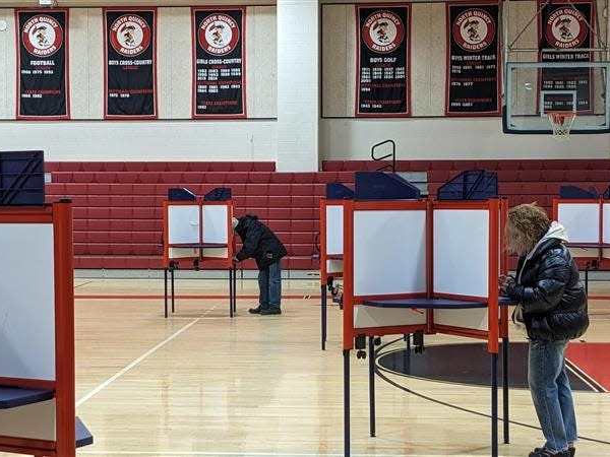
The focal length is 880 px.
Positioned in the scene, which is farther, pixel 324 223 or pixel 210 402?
pixel 324 223

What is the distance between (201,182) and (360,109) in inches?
151

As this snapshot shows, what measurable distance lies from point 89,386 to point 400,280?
327 cm

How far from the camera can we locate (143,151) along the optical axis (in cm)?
1919

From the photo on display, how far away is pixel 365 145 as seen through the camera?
19.2 metres

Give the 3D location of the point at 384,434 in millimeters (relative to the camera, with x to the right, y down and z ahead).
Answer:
(492, 1270, 5477)

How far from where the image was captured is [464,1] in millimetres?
18849

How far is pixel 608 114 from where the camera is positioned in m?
14.8

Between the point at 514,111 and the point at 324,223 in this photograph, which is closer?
the point at 324,223

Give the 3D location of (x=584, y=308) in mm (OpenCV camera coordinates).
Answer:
(1456, 417, 4678)

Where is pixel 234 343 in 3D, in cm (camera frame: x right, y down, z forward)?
(-74, 121, 927)

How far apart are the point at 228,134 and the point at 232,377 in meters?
12.2

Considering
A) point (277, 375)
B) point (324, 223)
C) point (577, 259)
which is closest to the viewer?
point (277, 375)

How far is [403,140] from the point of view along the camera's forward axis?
19081 mm

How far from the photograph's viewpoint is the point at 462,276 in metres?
4.68

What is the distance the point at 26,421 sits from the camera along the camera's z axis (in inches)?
97.8

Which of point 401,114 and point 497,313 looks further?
point 401,114

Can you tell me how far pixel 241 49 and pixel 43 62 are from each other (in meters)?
4.32

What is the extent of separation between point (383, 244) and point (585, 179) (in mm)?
13998

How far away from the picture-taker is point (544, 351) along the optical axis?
4689 millimetres

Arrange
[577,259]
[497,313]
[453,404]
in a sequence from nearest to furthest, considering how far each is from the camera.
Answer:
[497,313], [453,404], [577,259]

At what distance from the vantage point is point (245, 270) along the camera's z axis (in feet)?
55.7

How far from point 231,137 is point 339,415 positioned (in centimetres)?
1360
